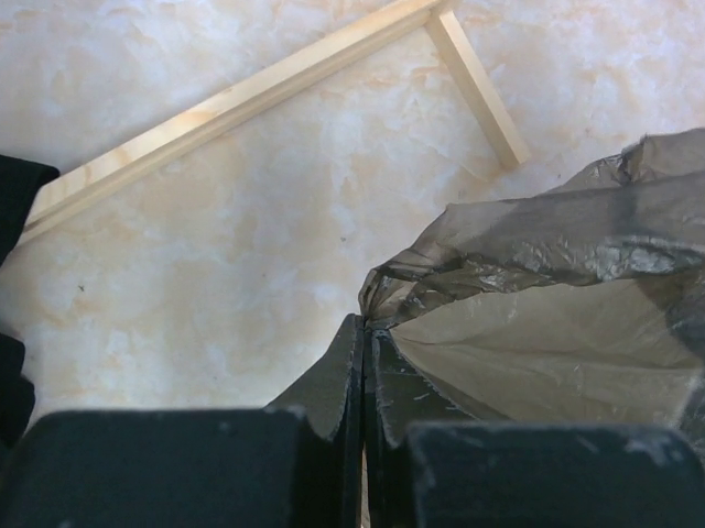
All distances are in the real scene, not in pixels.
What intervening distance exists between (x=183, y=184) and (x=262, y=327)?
0.378 feet

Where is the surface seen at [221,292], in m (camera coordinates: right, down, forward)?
(-0.092, 0.020, 0.341)

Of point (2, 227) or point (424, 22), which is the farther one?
point (424, 22)

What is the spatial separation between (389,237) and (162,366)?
187 millimetres

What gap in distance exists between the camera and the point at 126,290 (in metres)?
0.330

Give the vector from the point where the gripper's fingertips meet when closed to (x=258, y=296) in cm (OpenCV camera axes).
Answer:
(-7.2, 0.4, 19.6)

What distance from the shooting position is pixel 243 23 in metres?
0.343

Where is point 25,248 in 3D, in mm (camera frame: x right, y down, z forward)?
(-217, -11, 319)

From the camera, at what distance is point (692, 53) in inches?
16.09

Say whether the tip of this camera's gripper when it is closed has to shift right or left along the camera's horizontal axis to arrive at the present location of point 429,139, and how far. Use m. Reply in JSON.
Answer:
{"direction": "right", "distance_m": 0.055}

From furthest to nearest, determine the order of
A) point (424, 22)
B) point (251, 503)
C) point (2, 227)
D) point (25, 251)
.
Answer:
1. point (424, 22)
2. point (25, 251)
3. point (2, 227)
4. point (251, 503)

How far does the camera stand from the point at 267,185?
34.6cm

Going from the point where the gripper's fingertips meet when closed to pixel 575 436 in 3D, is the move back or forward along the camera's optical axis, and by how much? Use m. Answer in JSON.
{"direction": "back", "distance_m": 0.117}

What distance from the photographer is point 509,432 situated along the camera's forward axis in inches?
1.28

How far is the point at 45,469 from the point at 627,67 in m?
0.482

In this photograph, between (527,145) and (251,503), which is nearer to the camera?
(251,503)

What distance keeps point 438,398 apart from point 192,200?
29.2cm

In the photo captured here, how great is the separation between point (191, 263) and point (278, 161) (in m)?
0.096

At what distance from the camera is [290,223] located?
1.143ft

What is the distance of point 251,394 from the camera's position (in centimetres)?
34.5

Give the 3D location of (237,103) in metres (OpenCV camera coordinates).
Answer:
(-0.072, -0.101, 0.300)

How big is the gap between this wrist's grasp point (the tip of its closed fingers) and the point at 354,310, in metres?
0.208

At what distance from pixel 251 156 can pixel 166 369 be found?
6.35 inches

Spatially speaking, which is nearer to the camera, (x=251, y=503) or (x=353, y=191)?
(x=251, y=503)

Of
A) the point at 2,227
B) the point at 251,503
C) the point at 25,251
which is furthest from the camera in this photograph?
the point at 25,251

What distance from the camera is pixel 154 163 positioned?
319mm

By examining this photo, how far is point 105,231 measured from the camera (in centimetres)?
32.7
